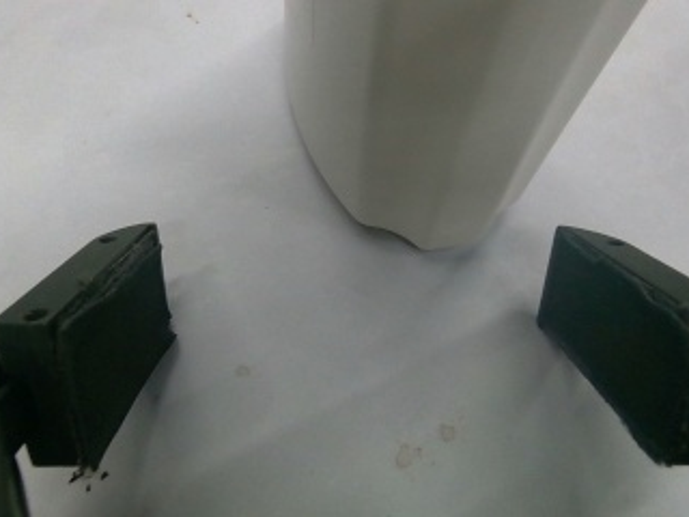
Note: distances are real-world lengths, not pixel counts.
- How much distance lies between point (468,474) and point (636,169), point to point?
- 92 millimetres
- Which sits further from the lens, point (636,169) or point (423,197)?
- point (636,169)
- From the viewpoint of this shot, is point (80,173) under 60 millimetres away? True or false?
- false
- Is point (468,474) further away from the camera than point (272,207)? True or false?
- false
